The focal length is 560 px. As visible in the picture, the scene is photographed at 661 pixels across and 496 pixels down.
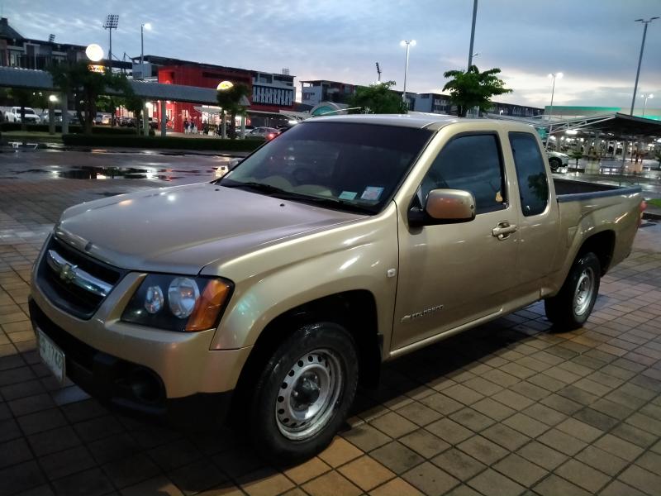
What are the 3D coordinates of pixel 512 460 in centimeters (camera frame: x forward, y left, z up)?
(323, -104, -121)

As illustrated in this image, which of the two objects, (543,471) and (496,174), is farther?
(496,174)

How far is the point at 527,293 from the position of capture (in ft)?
14.7

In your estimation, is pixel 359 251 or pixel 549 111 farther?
pixel 549 111

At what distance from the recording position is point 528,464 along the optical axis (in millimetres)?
3195

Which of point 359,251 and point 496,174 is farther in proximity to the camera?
point 496,174

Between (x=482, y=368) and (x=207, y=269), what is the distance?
2.84m

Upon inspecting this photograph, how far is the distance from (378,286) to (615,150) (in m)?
75.1

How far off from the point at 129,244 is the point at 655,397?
12.6 ft

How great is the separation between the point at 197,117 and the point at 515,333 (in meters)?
76.9

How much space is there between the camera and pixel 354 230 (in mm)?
3018

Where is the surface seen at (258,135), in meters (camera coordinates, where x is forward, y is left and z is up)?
(55.97, 7.19, 11.21)

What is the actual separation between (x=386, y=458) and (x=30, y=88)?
4079 centimetres

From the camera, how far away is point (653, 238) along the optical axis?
11.1m

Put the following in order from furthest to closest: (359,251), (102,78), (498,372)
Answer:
(102,78), (498,372), (359,251)

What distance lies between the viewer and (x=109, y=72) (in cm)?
3391

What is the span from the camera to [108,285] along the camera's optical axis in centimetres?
262

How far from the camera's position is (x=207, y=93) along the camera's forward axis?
48.2 m

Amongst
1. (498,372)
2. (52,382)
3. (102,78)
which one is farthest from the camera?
(102,78)

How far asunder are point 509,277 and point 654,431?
1.35 m

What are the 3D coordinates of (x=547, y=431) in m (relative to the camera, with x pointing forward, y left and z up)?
(3.58, -1.38, -1.16)

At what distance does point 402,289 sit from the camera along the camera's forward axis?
326cm

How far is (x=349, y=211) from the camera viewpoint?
331 centimetres
